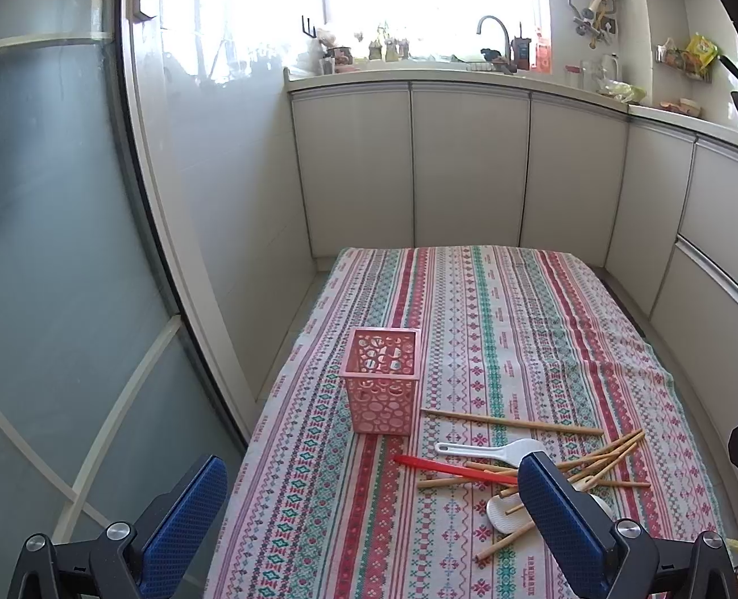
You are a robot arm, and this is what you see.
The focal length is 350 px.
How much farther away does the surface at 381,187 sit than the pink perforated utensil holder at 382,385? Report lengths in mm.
879

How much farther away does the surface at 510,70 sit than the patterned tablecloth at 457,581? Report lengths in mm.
992

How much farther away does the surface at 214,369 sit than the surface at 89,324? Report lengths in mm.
209

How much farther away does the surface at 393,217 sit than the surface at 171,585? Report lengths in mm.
1221

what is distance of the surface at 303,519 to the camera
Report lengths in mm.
294

